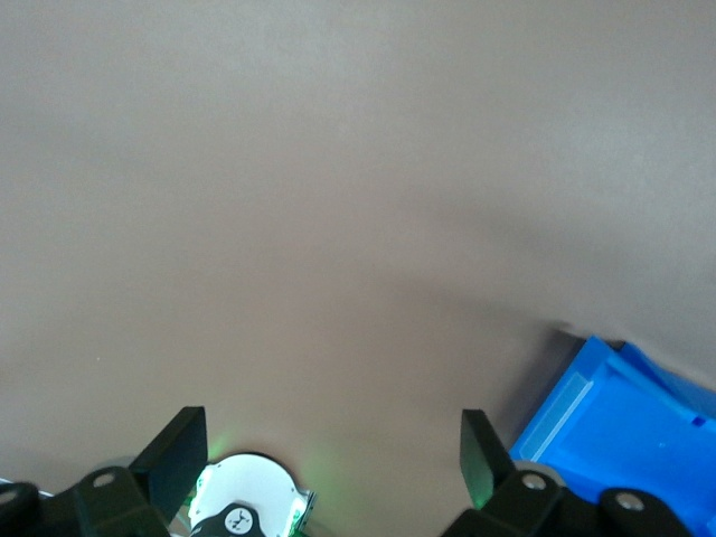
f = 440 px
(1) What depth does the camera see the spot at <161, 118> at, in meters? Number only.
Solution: 0.540
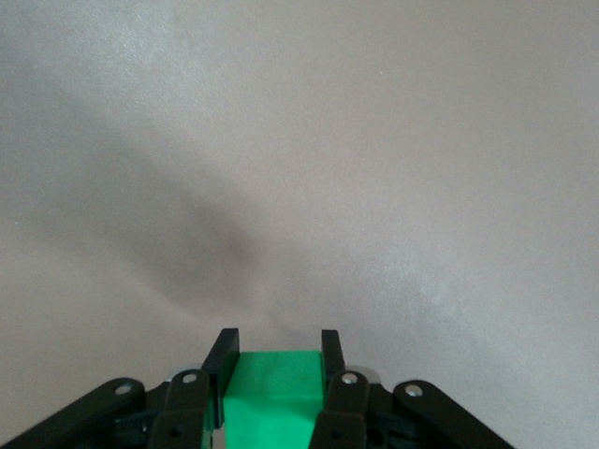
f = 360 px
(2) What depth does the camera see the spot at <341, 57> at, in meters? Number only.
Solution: 0.217
